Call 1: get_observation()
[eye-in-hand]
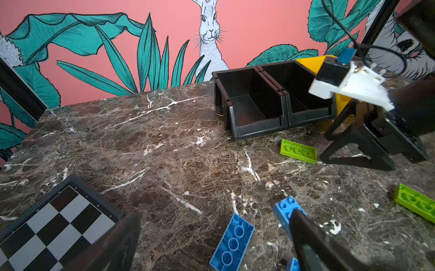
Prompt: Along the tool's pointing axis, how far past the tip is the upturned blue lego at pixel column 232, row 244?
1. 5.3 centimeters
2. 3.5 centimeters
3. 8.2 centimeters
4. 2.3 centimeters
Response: 1

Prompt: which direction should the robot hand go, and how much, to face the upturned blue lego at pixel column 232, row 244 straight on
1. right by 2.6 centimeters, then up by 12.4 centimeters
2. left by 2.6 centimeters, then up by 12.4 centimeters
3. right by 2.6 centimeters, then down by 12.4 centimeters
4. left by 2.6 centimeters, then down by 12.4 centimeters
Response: 3

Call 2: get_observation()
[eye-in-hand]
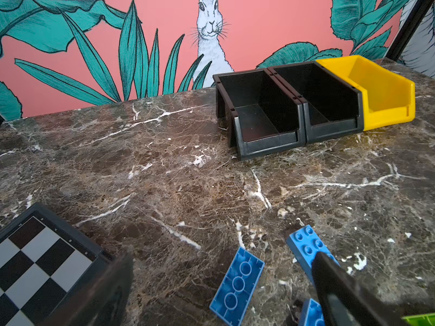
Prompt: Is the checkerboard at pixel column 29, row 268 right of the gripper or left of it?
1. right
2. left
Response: 2

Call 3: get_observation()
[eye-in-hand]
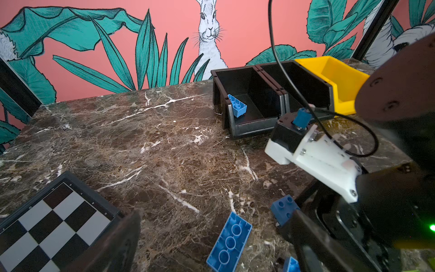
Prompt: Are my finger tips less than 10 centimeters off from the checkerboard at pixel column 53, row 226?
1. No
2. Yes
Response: 1

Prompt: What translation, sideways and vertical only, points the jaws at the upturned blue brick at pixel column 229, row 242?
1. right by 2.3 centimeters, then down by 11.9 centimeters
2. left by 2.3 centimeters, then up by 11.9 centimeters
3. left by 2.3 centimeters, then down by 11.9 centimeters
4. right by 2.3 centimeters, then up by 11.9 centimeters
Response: 1

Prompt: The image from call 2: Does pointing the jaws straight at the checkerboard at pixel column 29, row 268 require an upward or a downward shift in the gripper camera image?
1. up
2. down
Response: 2

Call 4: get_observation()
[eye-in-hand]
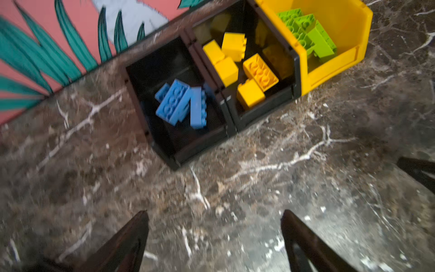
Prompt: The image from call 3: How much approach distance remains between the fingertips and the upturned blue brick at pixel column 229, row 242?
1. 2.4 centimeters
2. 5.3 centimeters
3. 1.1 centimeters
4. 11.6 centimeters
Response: 2

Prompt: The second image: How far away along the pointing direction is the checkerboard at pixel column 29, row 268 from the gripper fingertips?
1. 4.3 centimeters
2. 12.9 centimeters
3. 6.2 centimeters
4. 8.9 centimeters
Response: 3

